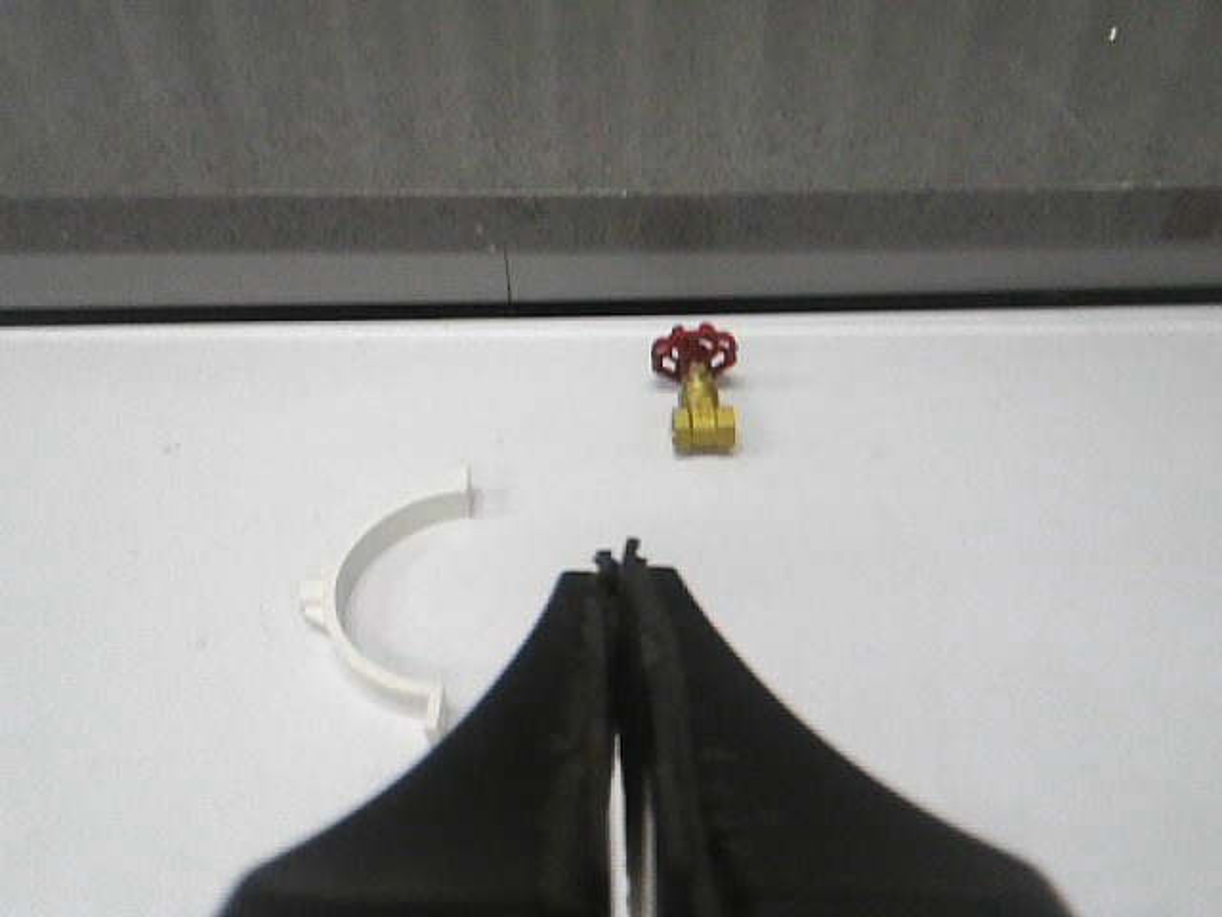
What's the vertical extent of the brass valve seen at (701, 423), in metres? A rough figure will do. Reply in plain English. Its top is 0.04 meters up.
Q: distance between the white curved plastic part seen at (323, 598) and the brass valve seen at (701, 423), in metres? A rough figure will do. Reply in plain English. The distance is about 0.21 meters.
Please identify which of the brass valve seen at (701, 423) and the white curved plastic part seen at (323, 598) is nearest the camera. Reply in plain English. It looks like the white curved plastic part is nearer.
